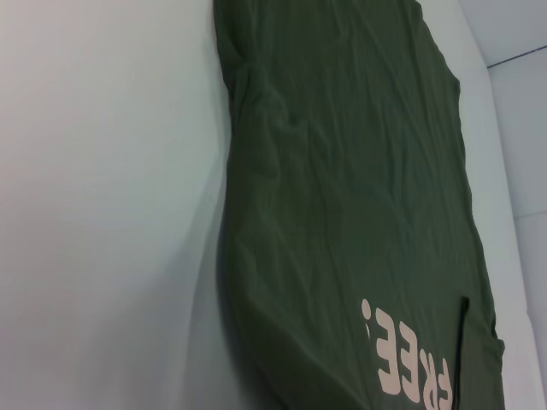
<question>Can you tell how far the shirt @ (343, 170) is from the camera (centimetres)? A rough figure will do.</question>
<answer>35 centimeters</answer>
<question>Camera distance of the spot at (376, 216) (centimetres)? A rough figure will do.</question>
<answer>39 centimeters</answer>
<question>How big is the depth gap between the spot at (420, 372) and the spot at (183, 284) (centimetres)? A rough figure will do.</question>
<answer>19 centimeters</answer>
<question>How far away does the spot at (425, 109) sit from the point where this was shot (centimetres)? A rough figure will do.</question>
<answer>60 centimeters</answer>
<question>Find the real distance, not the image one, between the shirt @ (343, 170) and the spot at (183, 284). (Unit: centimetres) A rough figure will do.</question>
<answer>18 centimeters</answer>
